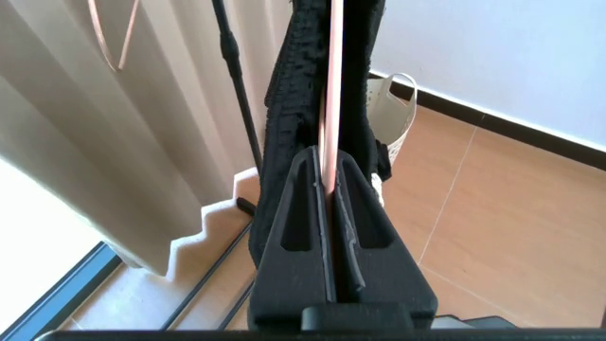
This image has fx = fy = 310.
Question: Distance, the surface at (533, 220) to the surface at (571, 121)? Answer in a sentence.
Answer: In the real scene, the surface at (533, 220) and the surface at (571, 121) are separated by 0.429m, point to point.

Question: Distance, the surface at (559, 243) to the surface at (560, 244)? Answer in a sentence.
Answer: In the real scene, the surface at (559, 243) and the surface at (560, 244) are separated by 0.004m, point to point.

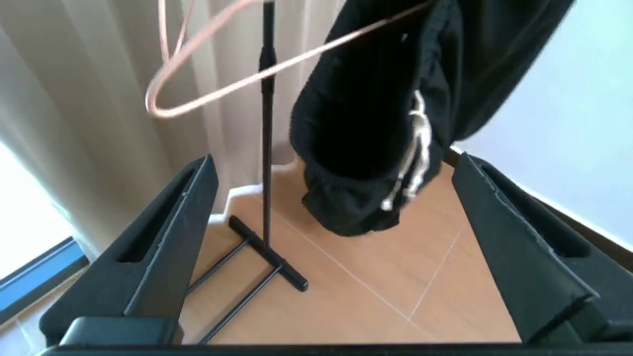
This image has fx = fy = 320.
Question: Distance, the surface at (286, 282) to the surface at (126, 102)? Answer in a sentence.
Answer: In the real scene, the surface at (286, 282) and the surface at (126, 102) are separated by 0.753m, point to point.

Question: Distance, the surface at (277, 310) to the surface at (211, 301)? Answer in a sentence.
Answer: In the real scene, the surface at (277, 310) and the surface at (211, 301) are separated by 0.221m, point to point.

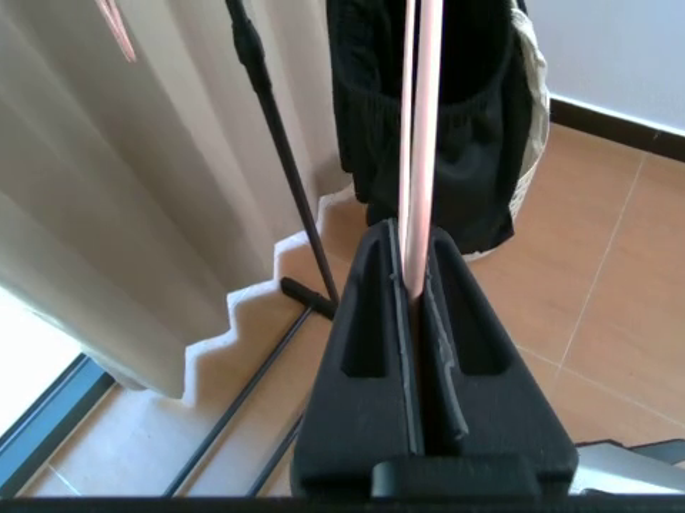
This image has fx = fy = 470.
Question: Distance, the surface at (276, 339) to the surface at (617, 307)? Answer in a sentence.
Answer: In the real scene, the surface at (276, 339) and the surface at (617, 307) are separated by 0.863m, point to point.

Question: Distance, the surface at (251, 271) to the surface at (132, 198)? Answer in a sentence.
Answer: In the real scene, the surface at (251, 271) and the surface at (132, 198) are separated by 0.423m, point to point.

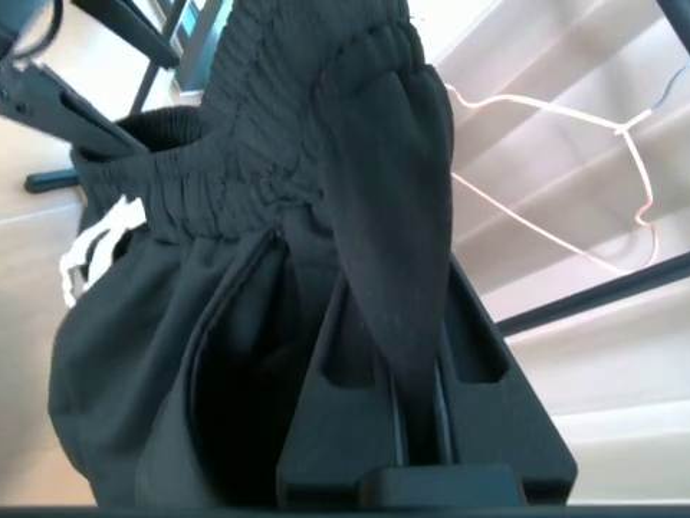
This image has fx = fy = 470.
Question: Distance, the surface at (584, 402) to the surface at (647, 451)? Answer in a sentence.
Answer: In the real scene, the surface at (584, 402) and the surface at (647, 451) are separated by 0.110m, point to point.

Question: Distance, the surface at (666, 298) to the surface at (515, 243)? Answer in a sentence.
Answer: In the real scene, the surface at (666, 298) and the surface at (515, 243) are separated by 0.234m, point to point.

